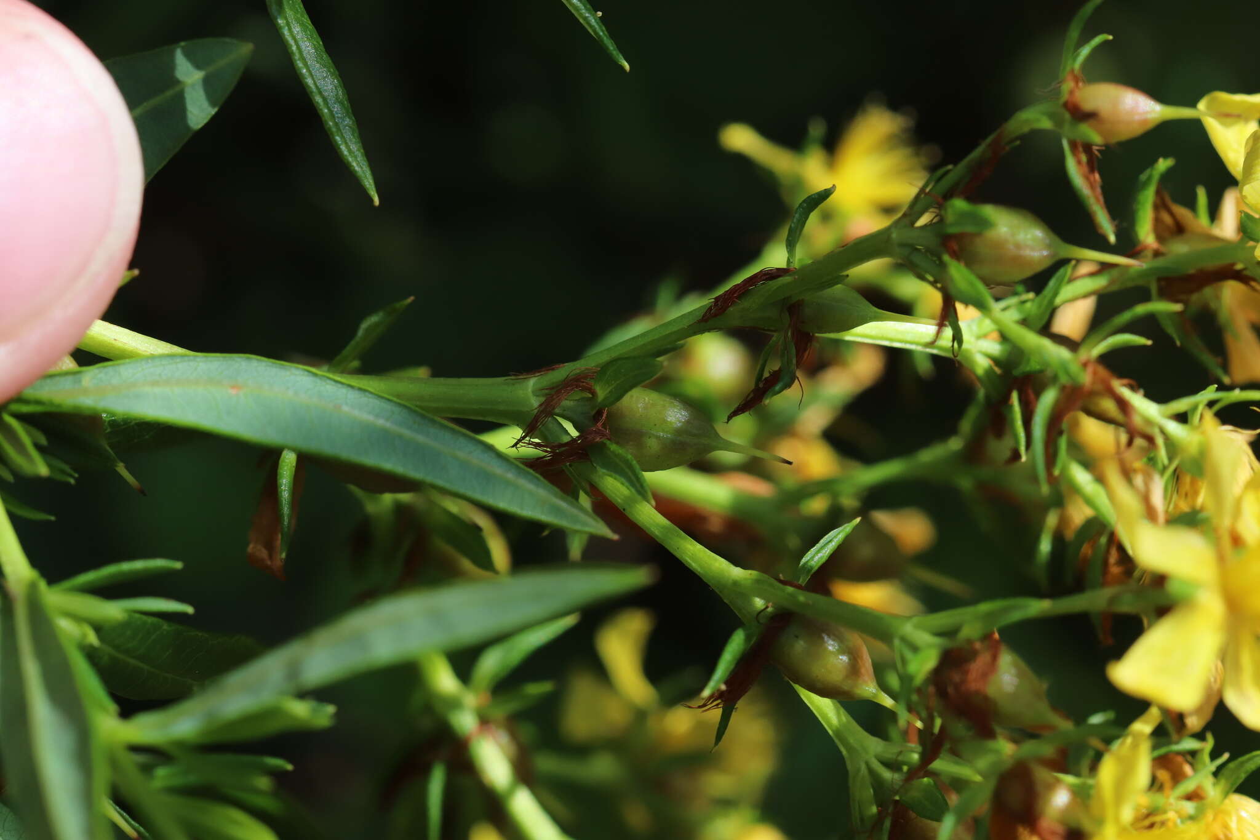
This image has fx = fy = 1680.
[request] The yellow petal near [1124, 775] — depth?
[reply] 8.8 cm
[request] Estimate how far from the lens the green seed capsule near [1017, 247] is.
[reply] 9.7 cm
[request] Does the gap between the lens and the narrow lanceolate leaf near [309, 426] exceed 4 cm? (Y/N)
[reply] Y
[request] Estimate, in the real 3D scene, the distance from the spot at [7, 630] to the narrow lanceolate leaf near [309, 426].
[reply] 1.9 cm
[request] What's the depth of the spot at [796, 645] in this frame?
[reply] 9.7 cm
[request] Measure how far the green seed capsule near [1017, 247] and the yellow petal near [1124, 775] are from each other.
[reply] 3.0 cm
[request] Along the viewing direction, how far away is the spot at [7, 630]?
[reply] 8.9 cm
